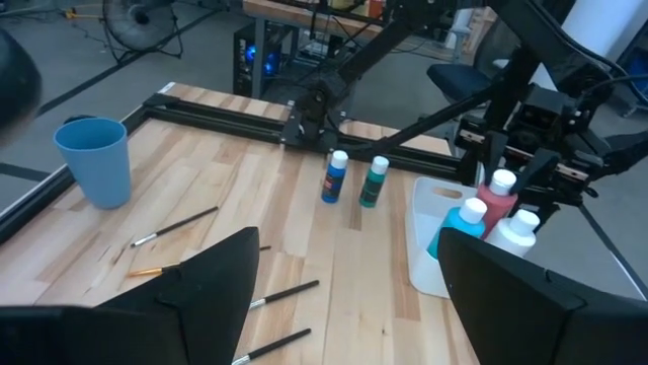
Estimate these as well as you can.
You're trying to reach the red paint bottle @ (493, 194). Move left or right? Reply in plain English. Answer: To bring the tool in line with the red paint bottle @ (493, 194), nudge it right.
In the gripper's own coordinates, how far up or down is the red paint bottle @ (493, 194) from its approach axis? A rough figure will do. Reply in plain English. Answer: For the arm to point straight at the red paint bottle @ (493, 194), its up/down shift in the gripper frame is 4 inches down.
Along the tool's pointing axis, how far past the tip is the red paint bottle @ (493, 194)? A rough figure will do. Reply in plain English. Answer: The remaining forward travel before the fingers are even with the red paint bottle @ (493, 194) is 12 inches.
